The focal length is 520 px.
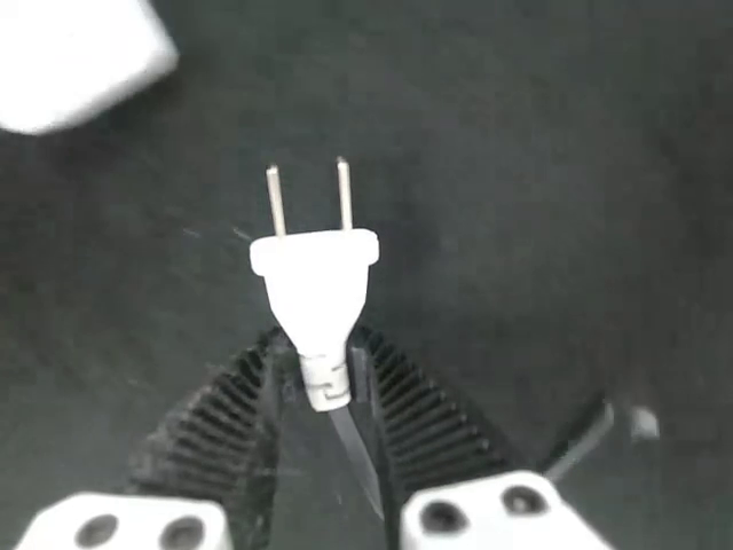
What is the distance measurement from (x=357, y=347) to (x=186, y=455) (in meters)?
0.044

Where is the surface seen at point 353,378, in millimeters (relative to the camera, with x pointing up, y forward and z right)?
(-26, 120, -2)

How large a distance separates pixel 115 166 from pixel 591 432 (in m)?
0.145

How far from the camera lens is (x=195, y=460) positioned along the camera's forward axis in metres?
0.086

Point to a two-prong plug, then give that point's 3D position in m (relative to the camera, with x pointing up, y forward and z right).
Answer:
(312, 269), at (0.000, 0.104, -0.010)

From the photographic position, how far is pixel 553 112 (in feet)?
0.379

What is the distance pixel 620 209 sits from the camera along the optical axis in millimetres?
124

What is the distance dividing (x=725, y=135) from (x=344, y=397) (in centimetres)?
10.6

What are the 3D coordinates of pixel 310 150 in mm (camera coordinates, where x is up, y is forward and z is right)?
(27, 118, -11)

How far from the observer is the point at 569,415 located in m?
0.149

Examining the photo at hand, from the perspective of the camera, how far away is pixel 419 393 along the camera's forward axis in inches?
4.01

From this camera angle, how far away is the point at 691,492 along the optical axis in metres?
0.162

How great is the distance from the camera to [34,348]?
0.137 meters

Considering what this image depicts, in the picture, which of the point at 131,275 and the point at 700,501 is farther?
the point at 700,501

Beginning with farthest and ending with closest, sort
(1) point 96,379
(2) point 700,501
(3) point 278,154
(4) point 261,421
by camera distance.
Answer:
1. (2) point 700,501
2. (1) point 96,379
3. (3) point 278,154
4. (4) point 261,421

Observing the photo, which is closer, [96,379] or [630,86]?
[630,86]

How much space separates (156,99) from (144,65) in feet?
0.045

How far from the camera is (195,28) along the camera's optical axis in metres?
0.108
